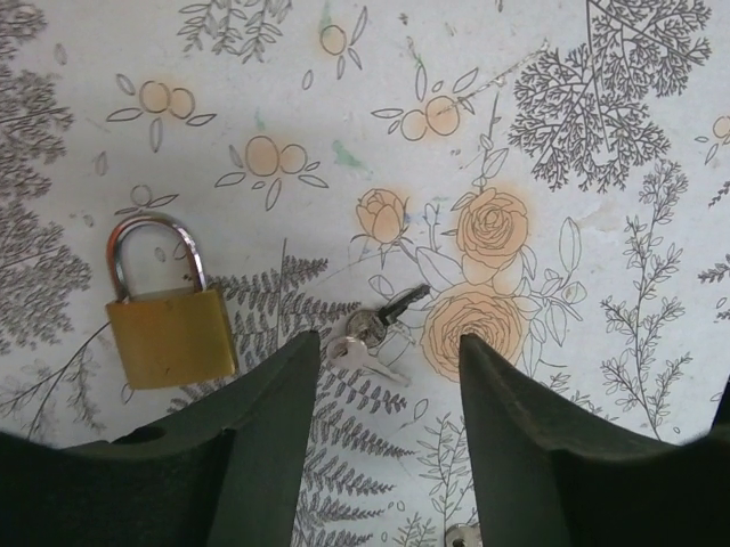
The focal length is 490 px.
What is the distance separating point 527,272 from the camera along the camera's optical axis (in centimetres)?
17.8

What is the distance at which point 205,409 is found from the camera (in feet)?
0.29

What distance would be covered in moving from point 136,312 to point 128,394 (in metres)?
0.04

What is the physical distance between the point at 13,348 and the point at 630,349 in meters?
0.23

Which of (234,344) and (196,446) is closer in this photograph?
(196,446)

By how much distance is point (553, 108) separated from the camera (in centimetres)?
16.3

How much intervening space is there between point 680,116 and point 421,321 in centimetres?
11.7

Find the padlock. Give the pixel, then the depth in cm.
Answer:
[168,333], 16.5 cm

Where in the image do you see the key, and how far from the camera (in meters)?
(373, 325), 0.181 meters

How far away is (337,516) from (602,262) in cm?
14.7

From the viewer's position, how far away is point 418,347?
183mm

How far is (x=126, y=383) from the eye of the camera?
182mm

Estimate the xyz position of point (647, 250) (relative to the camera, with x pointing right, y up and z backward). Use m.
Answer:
(0.106, 0.009, -0.177)

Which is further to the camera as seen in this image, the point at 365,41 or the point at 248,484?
the point at 365,41

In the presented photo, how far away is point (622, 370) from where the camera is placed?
19.0 centimetres

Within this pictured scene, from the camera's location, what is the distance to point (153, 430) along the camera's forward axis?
0.08 meters

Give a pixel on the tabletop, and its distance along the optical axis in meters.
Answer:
(618, 171), 0.169 meters

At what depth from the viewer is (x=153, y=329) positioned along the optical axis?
165 mm

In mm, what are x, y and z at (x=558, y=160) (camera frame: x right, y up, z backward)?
(68, 40, -167)

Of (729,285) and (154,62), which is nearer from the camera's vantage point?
(154,62)
